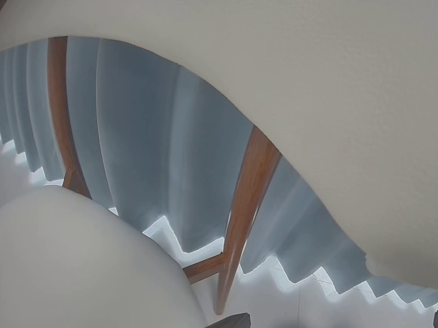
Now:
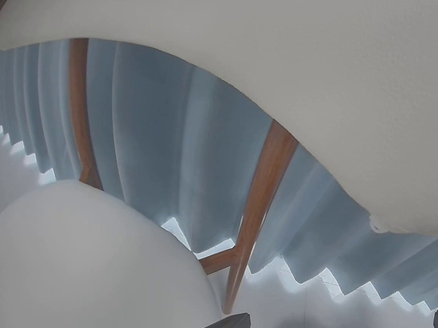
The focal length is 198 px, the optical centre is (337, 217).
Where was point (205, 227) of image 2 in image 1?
[195, 225]
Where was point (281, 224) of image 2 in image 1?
[273, 224]
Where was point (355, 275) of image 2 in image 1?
[350, 274]
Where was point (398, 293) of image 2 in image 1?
[393, 292]
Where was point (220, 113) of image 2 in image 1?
[208, 108]
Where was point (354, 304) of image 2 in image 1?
[349, 303]
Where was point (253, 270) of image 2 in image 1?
[246, 270]
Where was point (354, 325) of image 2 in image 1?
[348, 324]
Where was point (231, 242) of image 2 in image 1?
[222, 241]
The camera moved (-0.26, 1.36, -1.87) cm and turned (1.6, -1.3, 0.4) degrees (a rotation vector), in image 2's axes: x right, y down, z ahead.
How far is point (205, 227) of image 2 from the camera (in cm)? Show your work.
Match in image 1: (195, 225)
Lens distortion: too large to triangulate
Depth by eye ≈ 49.7 cm
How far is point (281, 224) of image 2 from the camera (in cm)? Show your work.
Match in image 1: (273, 224)
Lens distortion: small
With the camera's turn undone = (273, 224) rotated by (-1.6, 1.3, -0.4) degrees = (278, 230)
Parallax in y = 230 − 224 = 6 px, too small to triangulate
Depth by eye ≈ 48.1 cm
